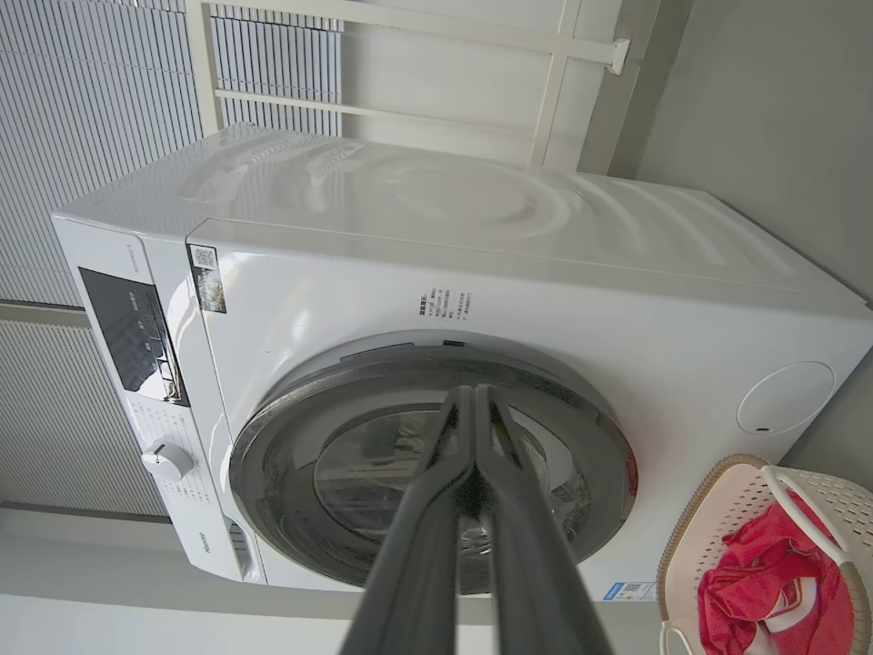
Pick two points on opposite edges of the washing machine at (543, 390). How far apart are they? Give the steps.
Physical size ~ 81.6 cm
Endpoints: (94, 336), (809, 422)
Size in pixels = sqrt((809 - 94)**2 + (422 - 336)**2) = 720 px
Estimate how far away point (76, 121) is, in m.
1.21
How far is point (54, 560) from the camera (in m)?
1.84
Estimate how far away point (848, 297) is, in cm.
48.2
